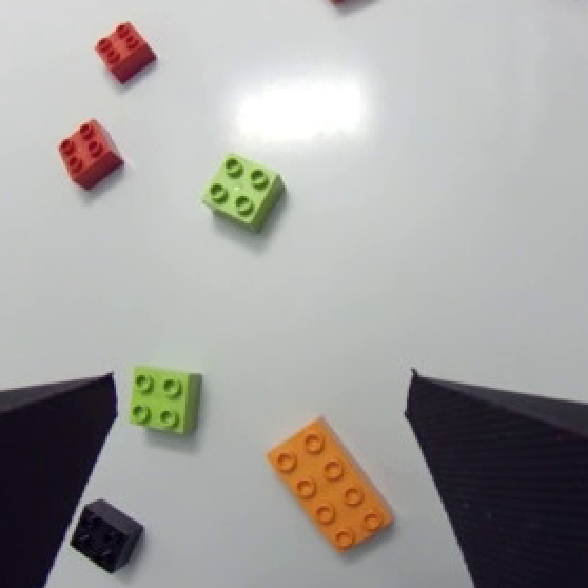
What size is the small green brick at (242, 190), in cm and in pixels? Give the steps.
True size ≈ 3.4 cm
Edges: (216, 177), (273, 206)
Size in pixels = √((273 − 216)² + (206 − 177)²) = 64 px
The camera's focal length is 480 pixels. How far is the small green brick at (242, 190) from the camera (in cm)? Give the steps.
Depth = focal length × true size / size in pixels = 480 × 3.4 / 64 = 25.5 cm
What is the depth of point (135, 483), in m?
0.25
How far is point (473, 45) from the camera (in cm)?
25.6
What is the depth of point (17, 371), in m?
0.28
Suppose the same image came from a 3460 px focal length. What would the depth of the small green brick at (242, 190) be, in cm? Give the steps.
Depth = focal length × true size / size in pixels = 3460 × 3.4 / 64 = 183.8 cm
